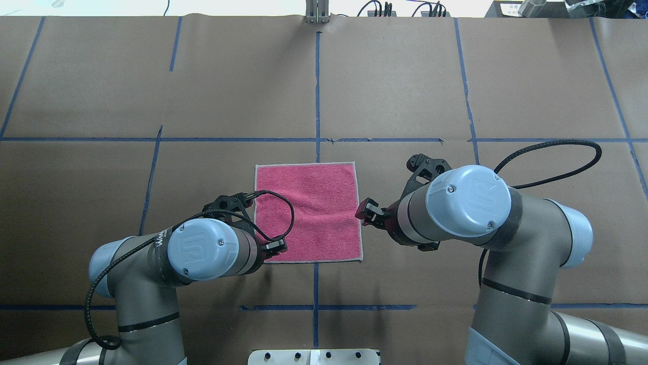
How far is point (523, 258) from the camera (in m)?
0.40
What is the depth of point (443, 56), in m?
0.99
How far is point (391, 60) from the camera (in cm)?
98.6
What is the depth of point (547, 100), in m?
0.94
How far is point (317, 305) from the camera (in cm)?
76.0
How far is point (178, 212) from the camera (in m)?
0.83
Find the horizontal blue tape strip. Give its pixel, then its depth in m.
(2, 138), 0.890 m
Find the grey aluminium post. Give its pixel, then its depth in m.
(317, 11), 0.989 m
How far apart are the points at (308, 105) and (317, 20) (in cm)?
27.2
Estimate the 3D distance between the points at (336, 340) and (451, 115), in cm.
62.1
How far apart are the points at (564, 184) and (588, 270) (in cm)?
20.2
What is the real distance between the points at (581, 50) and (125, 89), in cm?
125.8
